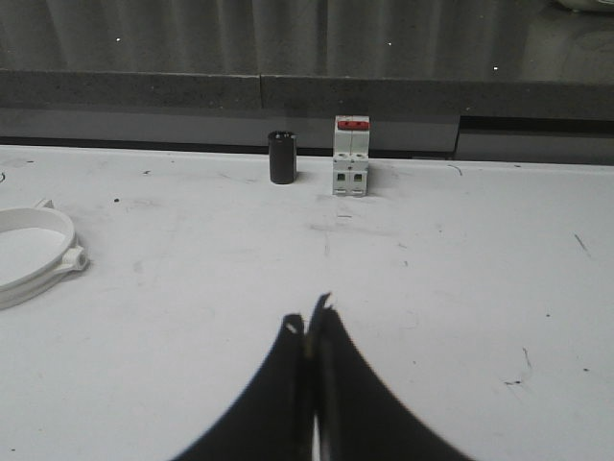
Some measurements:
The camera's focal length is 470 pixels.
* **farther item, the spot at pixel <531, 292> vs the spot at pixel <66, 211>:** the spot at pixel <66, 211>
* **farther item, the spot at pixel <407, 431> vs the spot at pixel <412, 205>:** the spot at pixel <412, 205>
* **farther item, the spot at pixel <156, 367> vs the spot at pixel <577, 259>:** the spot at pixel <577, 259>
